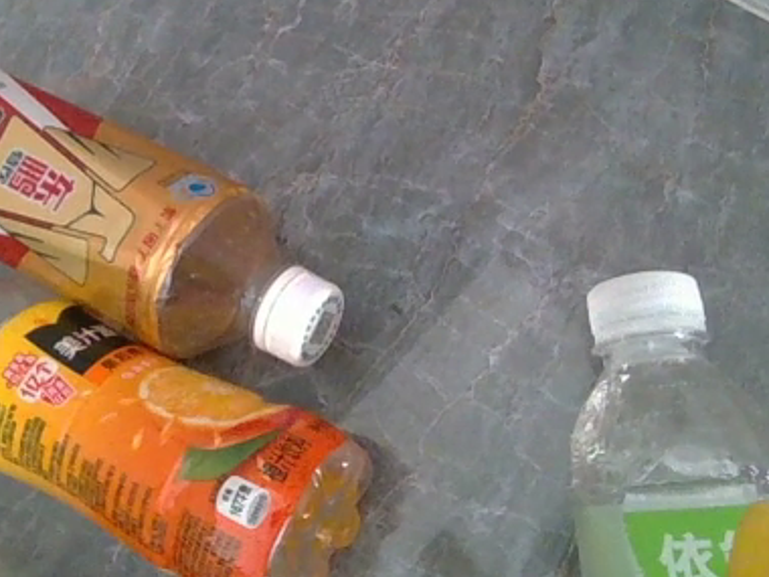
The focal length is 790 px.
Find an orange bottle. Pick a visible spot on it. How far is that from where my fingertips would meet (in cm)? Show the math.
Where the fingertips would meet: pixel (339, 536), depth ≈ 9.3 cm
Orange bottle: pixel (156, 458), depth ≈ 22.9 cm
Forward = object depth - fingertip depth = 22.9 - 9.3 = 13.6 cm
Right of the fingertips ≈ -5.2 cm
Down from the fingertips ≈ 2.9 cm
Total distance = sqrt(forward^2 + right^2 + down^2) = sqrt(13.6^2 + (-5.2)^2 + 2.9^2) = 14.8 cm
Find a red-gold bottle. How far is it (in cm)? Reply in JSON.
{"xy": [75, 215], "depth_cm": 26.4}
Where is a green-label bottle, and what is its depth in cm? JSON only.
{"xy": [672, 511], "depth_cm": 19.2}
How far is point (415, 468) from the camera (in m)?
0.27
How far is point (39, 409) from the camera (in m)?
0.25
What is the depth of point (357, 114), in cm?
32.3
